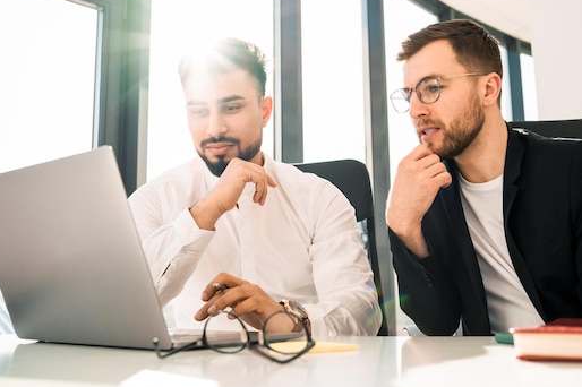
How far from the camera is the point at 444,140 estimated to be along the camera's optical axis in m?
1.51

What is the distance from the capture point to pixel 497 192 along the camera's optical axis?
1.44 metres

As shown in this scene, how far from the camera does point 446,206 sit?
1424mm

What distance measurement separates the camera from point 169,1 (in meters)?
2.26

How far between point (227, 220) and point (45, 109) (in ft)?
2.64

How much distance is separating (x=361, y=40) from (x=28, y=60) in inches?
91.2

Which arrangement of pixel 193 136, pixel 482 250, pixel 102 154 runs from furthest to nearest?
pixel 193 136 → pixel 482 250 → pixel 102 154

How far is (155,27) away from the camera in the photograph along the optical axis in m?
2.16

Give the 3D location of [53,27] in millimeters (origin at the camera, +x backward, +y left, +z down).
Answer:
(-1933, 804, -563)

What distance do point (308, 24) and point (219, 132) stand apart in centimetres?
160

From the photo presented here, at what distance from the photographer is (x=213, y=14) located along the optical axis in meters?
2.48

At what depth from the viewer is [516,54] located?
508 cm

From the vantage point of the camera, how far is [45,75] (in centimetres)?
191

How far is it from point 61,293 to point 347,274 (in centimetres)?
75

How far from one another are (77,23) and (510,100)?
4.15 meters

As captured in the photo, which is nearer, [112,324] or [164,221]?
[112,324]

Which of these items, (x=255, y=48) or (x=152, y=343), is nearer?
(x=152, y=343)

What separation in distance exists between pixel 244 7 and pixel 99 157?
7.13 ft

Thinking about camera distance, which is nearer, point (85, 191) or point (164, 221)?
point (85, 191)

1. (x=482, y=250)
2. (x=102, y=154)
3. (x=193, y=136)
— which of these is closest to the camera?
(x=102, y=154)

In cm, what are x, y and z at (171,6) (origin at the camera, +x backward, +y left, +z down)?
(-227, 48, -75)

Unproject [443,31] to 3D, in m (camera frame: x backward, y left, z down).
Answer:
(-1.60, -0.43, -0.46)

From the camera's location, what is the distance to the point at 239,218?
1565 millimetres
